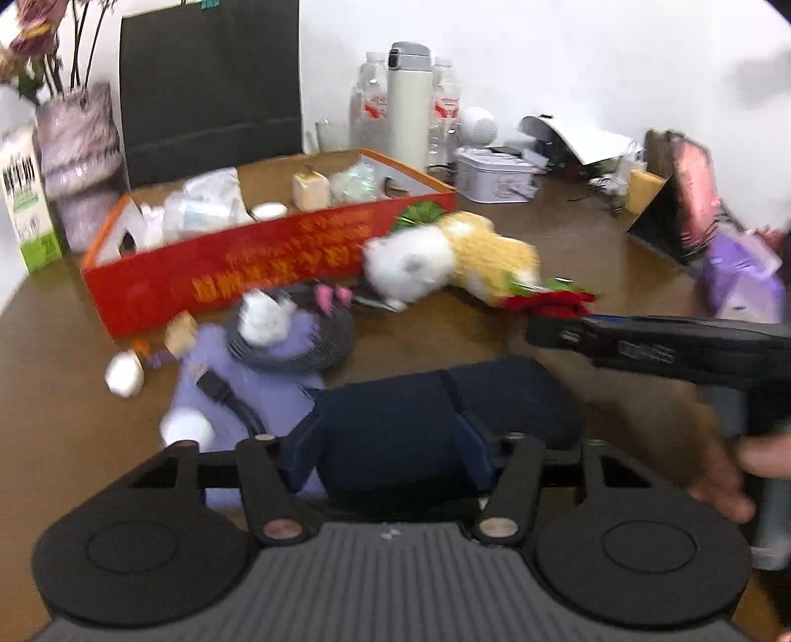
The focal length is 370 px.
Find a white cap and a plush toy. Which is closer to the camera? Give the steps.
White cap: at (182, 424), depth ≈ 17.1 cm
Plush toy: at (460, 250), depth ≈ 27.6 cm
Comparison: 17.1 < 27.6
Closer: white cap
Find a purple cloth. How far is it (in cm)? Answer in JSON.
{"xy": [276, 395], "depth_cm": 20.6}
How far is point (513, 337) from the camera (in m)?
0.264
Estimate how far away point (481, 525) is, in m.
0.060
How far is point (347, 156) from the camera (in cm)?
45.9
